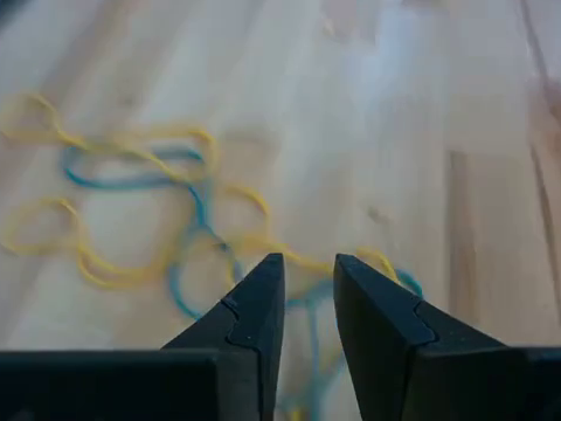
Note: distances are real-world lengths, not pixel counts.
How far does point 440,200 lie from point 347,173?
46 mm

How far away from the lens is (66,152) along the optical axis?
0.210 m

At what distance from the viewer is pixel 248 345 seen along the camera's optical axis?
0.194 ft

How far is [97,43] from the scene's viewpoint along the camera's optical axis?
262mm

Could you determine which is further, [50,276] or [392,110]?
[392,110]

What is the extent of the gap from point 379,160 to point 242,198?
7.3cm

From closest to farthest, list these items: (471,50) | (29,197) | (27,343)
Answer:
(27,343)
(29,197)
(471,50)

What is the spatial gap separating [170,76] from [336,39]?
0.112 metres

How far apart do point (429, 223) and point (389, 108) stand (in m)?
0.077

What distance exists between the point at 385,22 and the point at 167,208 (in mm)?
196

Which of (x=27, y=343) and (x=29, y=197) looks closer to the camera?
(x=27, y=343)

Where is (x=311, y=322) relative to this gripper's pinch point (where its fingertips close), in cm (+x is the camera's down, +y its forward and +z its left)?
(2.8, 4.7, -0.2)

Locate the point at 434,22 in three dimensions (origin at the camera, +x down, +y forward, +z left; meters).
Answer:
(-0.129, 0.260, -0.106)

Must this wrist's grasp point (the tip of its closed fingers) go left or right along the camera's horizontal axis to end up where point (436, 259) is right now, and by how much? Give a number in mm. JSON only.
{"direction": "right", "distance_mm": 59}

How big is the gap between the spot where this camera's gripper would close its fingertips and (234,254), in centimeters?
7.1

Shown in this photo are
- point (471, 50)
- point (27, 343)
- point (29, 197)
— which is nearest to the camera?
point (27, 343)

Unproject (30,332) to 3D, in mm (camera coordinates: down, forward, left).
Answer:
(51, 158, 104)

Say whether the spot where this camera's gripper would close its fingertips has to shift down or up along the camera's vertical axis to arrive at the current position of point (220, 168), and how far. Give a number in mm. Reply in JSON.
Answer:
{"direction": "up", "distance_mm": 40}

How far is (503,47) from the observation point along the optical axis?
24.3 cm

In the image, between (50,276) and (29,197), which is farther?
(29,197)

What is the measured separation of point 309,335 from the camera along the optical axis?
153 mm

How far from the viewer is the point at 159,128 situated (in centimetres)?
21.7

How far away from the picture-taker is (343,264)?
0.099 metres

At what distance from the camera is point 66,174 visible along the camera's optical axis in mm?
202

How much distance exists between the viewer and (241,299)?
3.00 inches

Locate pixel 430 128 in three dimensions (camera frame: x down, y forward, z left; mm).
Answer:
(-45, 210, -83)
